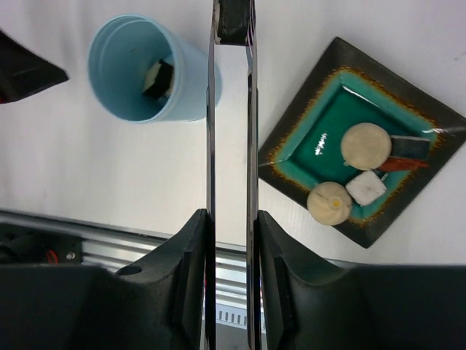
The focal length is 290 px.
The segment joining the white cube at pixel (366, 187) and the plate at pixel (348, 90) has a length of 0.130 m.
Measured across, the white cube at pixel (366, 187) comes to 0.040 m.
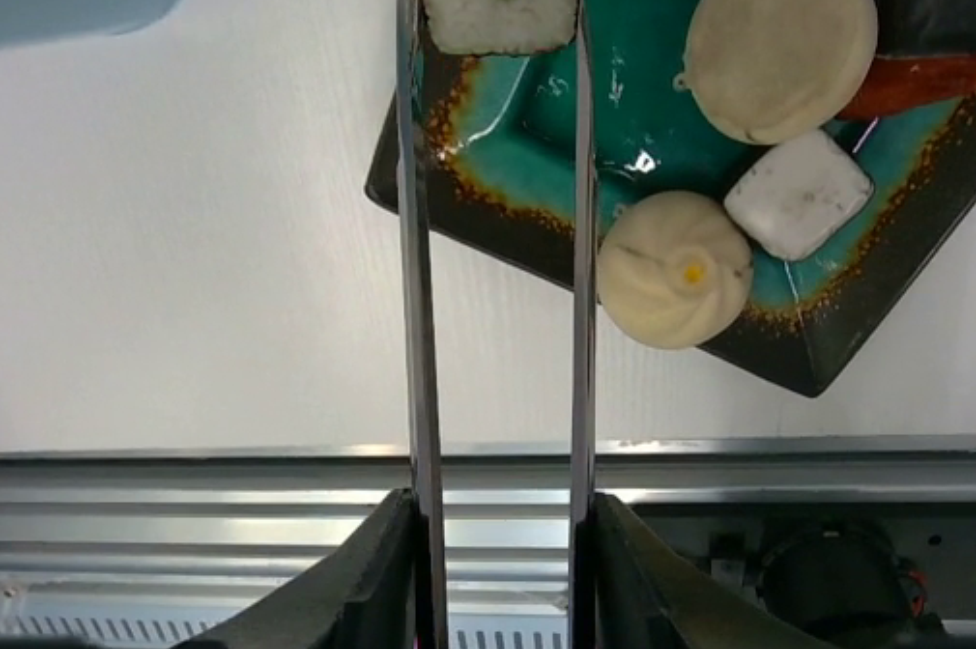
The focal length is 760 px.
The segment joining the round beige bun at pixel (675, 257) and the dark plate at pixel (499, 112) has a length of 0.087 m.
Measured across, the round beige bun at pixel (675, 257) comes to 0.054 m.
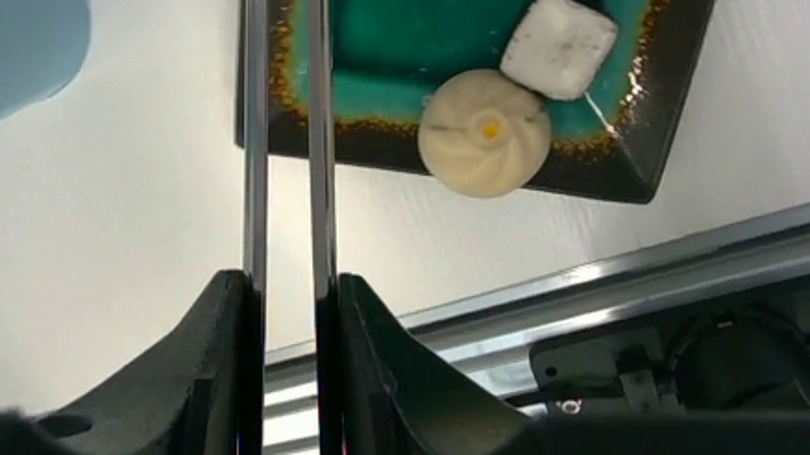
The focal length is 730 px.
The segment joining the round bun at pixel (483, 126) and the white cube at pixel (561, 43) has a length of 0.048 m.
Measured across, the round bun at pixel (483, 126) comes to 0.057 m.
